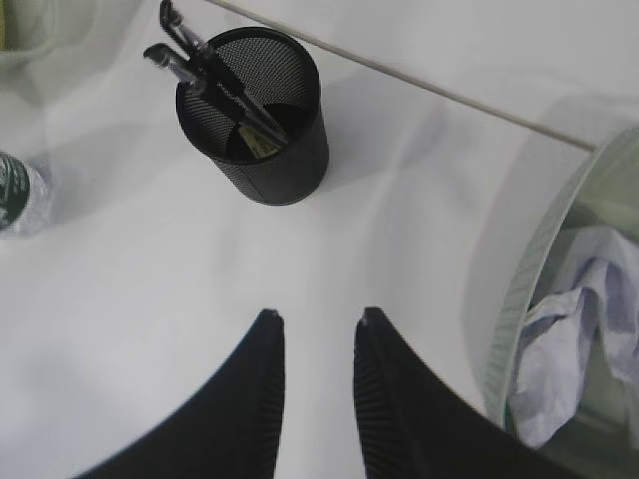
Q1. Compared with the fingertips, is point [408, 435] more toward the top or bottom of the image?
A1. bottom

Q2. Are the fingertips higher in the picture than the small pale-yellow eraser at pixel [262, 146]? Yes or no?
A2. no

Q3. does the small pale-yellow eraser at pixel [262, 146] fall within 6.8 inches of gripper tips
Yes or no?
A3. no

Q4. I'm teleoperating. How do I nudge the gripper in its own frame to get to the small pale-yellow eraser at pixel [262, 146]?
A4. 1.4 inches to the left, 1.0 inches down, 10.0 inches forward

